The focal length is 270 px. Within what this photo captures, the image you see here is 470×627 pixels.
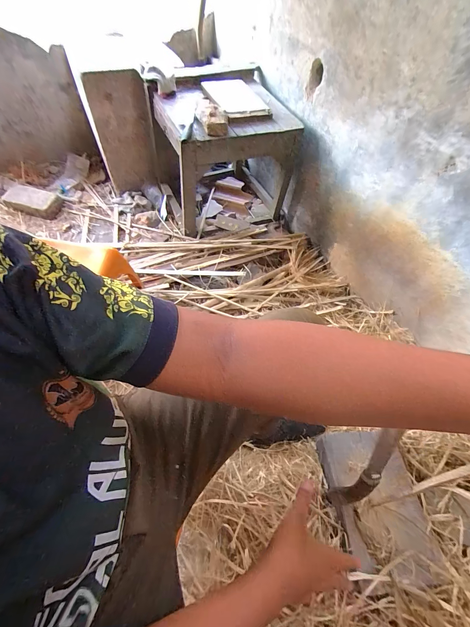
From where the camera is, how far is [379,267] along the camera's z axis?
86.7 cm

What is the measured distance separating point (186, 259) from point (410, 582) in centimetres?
101.4

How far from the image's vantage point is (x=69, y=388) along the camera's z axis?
0.225m

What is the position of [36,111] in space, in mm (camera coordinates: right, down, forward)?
(-772, -786, 1063)

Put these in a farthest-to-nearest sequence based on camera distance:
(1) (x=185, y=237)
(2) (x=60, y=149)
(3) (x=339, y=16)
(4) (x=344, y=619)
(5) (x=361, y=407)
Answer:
1. (2) (x=60, y=149)
2. (1) (x=185, y=237)
3. (3) (x=339, y=16)
4. (4) (x=344, y=619)
5. (5) (x=361, y=407)

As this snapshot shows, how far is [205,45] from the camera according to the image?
110.4cm

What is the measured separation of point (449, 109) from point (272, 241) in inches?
24.57

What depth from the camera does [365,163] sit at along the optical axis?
797mm

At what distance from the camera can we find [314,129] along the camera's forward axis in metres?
0.872

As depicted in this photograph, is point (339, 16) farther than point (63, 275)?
Yes

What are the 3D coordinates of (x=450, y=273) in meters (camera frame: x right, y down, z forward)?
(0.548, -0.102, 0.696)

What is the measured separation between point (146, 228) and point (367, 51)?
0.874m

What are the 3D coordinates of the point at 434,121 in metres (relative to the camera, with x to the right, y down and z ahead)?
(0.443, -0.427, 0.608)

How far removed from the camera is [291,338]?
21.5cm

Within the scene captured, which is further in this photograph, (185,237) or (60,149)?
(60,149)

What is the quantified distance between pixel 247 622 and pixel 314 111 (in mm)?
1171

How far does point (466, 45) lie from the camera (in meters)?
0.517

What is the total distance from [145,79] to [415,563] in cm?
138.8

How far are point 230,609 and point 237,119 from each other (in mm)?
1071

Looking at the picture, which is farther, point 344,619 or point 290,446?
point 290,446

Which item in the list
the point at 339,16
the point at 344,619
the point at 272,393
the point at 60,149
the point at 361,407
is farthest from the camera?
the point at 60,149

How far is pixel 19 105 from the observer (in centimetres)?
102.6

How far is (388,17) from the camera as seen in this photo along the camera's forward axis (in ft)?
1.974
